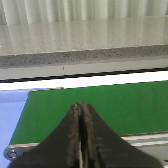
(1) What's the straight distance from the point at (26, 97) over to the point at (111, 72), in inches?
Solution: 11 in.
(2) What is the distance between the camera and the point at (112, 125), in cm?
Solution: 28 cm.
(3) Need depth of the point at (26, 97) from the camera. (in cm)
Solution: 45 cm.
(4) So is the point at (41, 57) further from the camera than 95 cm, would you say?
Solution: Nope.
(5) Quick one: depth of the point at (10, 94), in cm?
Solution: 45 cm.
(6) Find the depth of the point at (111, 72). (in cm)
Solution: 58 cm.
